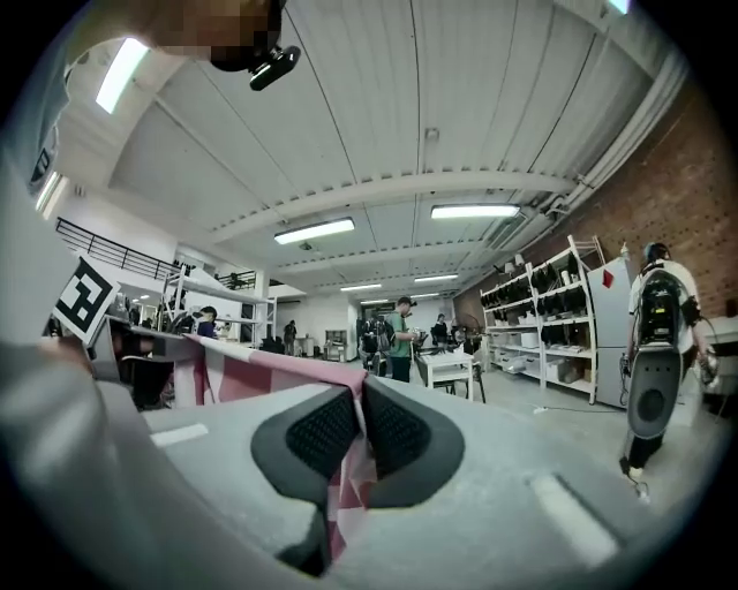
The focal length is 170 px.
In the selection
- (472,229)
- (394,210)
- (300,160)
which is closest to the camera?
(300,160)

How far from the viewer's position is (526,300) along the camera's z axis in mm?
2365

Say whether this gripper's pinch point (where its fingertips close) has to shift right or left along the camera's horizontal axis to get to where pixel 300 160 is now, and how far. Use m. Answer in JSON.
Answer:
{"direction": "left", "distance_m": 0.680}

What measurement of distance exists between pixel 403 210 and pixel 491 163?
1334 mm

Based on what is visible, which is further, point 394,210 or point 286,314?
point 286,314

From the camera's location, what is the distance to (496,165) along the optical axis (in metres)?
1.487

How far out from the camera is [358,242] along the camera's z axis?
10.852ft

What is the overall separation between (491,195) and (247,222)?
3558 mm

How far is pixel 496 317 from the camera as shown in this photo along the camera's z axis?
11.140ft

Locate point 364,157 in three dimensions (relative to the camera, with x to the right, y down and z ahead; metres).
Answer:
(-0.023, -1.363, 1.523)

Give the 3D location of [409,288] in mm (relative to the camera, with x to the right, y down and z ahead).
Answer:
(1267, -36, 5042)

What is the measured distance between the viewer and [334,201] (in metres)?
1.899

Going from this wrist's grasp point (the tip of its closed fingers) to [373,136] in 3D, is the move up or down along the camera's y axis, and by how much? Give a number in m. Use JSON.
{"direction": "up", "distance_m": 1.475}

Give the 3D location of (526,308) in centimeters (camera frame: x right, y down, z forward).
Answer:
(287.4, 33.3, 246.8)

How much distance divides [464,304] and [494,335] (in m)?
1.591

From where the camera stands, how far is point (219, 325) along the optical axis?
4456mm

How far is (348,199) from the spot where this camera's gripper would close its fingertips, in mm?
2122

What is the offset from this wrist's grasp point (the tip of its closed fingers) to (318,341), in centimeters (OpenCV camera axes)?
(-146.3, 152.4, 492.9)

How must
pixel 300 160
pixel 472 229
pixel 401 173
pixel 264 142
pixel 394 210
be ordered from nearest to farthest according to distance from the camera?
pixel 264 142
pixel 300 160
pixel 401 173
pixel 394 210
pixel 472 229

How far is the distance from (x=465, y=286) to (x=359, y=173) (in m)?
4.485

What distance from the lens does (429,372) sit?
1.913m

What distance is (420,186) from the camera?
172.9 cm

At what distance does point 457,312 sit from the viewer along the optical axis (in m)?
5.004

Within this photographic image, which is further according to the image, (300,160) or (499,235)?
(499,235)

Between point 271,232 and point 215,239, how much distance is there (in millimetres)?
994

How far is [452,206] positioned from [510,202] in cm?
126.8

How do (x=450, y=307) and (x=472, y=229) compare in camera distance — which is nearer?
(x=472, y=229)
